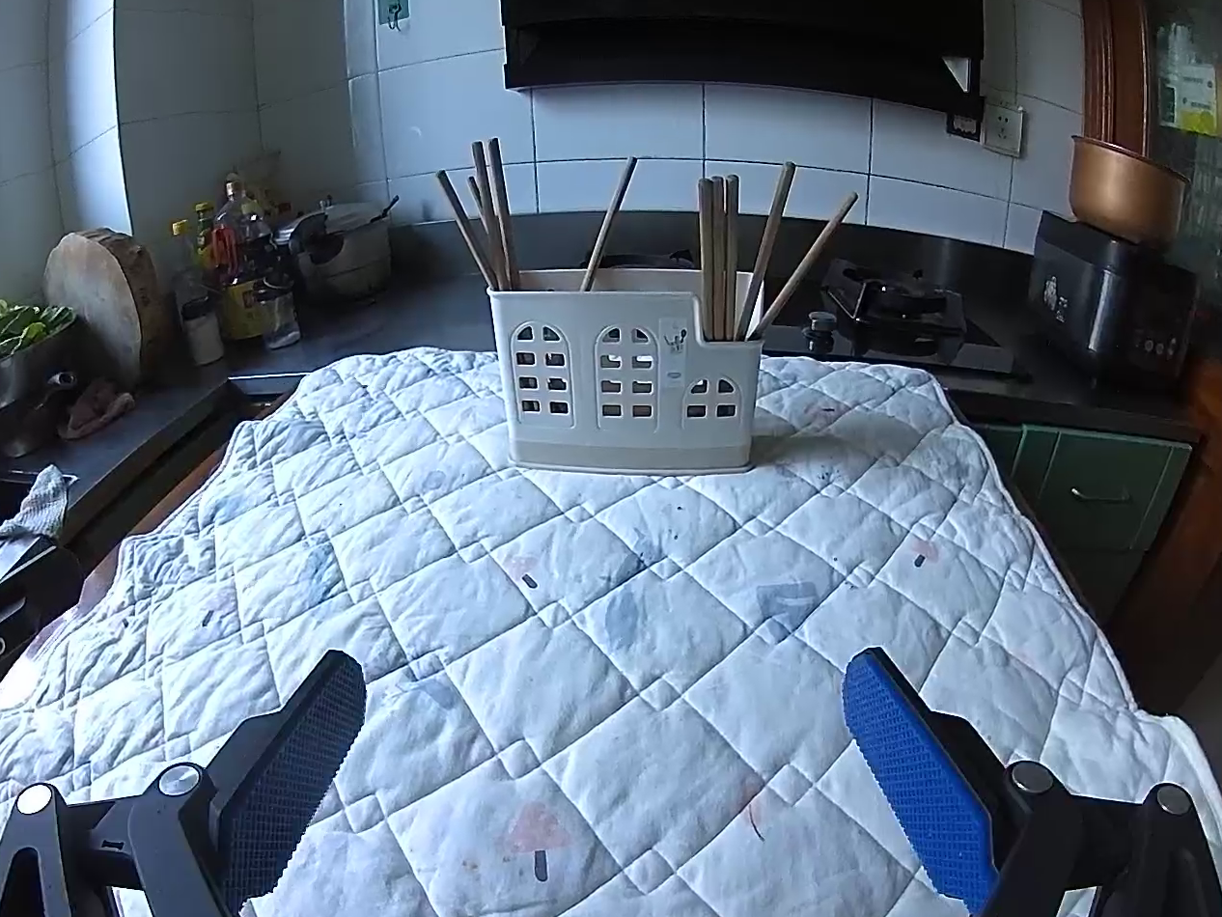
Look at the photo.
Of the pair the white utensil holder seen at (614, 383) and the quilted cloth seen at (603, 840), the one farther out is the white utensil holder.
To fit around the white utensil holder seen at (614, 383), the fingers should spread 189 mm.
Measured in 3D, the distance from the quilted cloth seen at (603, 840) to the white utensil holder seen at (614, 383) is 308 mm.
